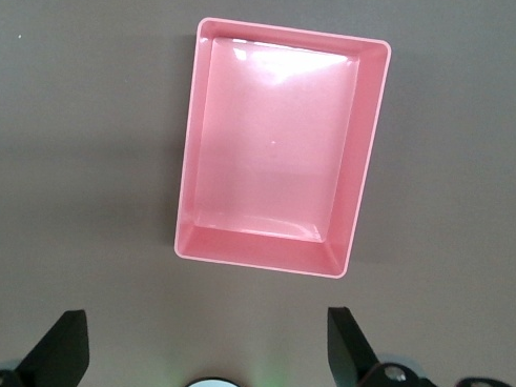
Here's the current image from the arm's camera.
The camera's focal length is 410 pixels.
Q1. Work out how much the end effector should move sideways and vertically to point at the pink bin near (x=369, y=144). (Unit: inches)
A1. 7.4 inches right, 1.8 inches up

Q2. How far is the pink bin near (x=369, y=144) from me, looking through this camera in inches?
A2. approx. 20.7 inches

